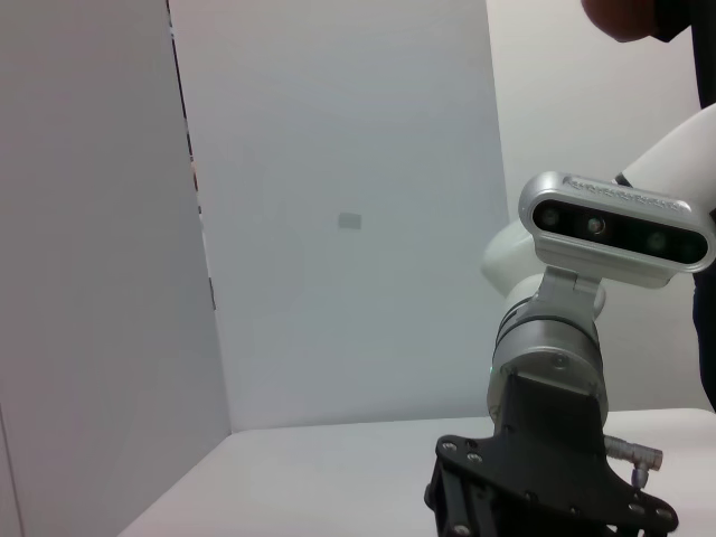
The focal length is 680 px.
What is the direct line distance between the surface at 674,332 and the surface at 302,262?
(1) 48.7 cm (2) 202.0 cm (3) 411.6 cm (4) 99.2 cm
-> 4
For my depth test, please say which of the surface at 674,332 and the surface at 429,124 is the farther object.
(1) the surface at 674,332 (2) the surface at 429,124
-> 1
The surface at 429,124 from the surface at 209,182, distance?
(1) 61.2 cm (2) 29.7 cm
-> 2
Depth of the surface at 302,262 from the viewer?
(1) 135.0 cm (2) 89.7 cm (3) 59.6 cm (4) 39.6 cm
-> 2
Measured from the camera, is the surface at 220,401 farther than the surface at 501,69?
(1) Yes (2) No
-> 2
